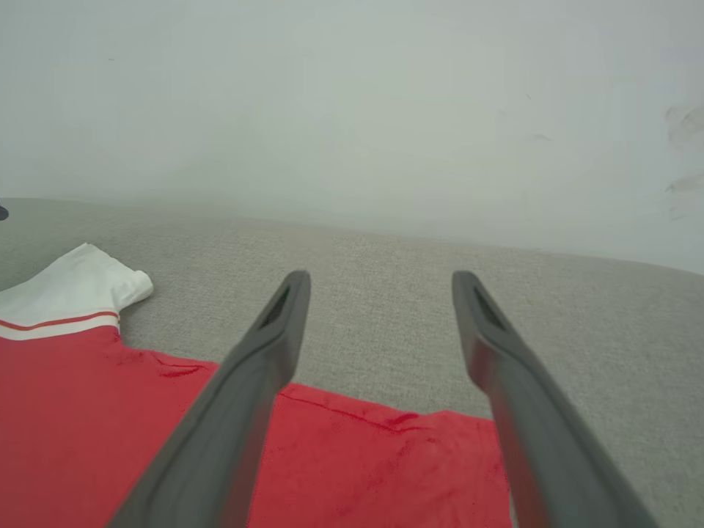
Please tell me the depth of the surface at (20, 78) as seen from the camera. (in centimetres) around 63.9 cm
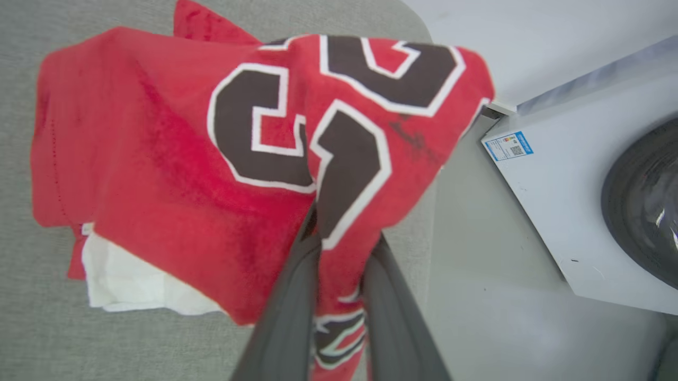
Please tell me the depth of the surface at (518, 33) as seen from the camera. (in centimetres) around 50.8 cm
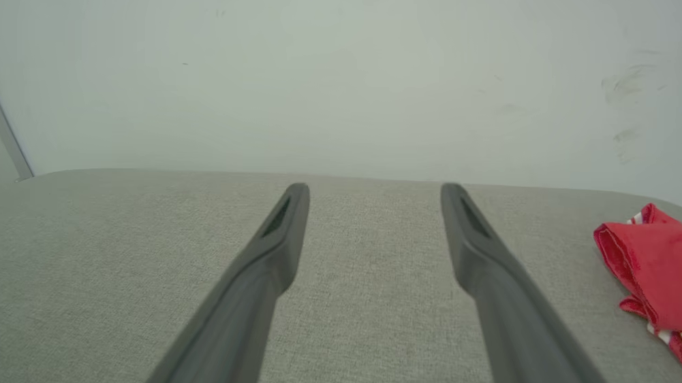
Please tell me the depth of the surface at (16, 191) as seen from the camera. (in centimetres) around 59.0 cm
